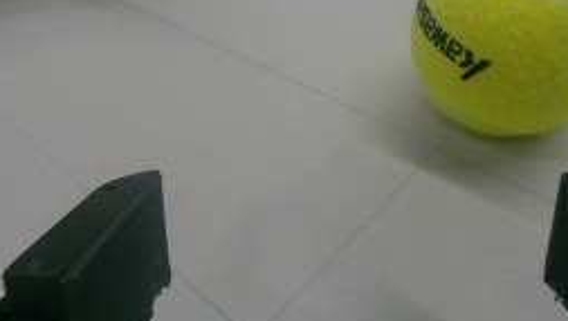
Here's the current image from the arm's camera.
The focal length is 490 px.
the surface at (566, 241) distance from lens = 3.5 inches
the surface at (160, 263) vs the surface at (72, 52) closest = the surface at (160, 263)
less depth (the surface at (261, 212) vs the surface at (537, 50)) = the surface at (537, 50)
